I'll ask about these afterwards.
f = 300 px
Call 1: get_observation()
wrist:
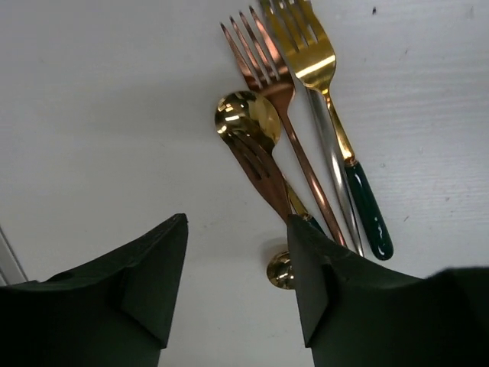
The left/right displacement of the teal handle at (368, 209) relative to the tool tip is 8.8 centimetres right.
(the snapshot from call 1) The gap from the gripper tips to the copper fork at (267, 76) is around 9.2 centimetres.
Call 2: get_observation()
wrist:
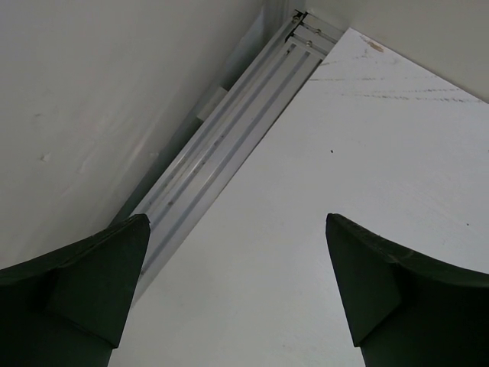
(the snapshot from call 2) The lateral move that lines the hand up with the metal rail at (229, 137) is 2.1 centimetres left.
